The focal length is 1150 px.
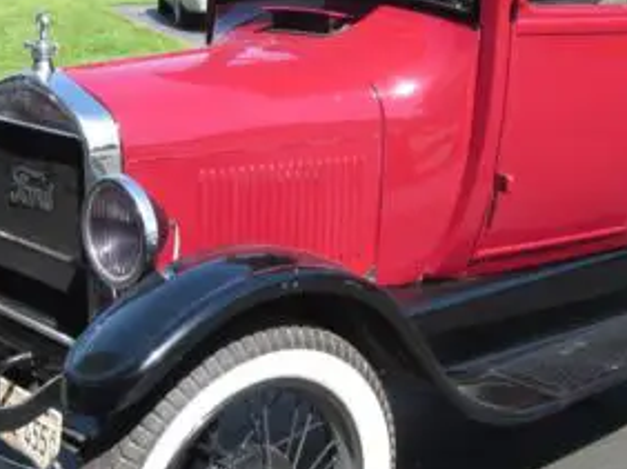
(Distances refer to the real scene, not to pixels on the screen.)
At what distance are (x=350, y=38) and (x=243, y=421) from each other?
1172 mm

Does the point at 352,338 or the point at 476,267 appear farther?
the point at 476,267

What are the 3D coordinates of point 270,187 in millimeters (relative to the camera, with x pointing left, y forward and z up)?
(114, 3045, 124)

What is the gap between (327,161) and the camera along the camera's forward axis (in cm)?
311

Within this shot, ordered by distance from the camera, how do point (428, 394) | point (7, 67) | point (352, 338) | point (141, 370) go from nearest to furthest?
point (141, 370)
point (352, 338)
point (428, 394)
point (7, 67)

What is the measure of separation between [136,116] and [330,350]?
0.78 meters

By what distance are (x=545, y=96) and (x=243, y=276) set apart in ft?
4.26

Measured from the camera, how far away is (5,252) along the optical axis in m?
3.23

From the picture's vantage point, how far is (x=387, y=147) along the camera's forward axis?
3.19 metres

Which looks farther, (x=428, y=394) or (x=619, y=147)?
(x=428, y=394)

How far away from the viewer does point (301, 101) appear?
3.09m

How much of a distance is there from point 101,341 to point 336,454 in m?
0.75

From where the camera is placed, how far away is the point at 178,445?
2.48 meters

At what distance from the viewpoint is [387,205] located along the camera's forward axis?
3.25 m

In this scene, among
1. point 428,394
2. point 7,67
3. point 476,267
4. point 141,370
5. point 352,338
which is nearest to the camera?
point 141,370

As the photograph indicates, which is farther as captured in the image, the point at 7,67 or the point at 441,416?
the point at 7,67

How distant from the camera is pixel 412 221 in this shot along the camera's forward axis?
3322 mm

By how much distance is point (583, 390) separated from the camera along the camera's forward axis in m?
3.26

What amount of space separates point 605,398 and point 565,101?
1410 mm

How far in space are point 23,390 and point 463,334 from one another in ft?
4.25

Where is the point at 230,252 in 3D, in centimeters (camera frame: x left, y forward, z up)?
(19, 266, -4)

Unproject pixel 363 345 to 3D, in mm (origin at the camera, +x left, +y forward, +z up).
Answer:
(-129, 2952, -285)

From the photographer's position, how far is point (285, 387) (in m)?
2.67
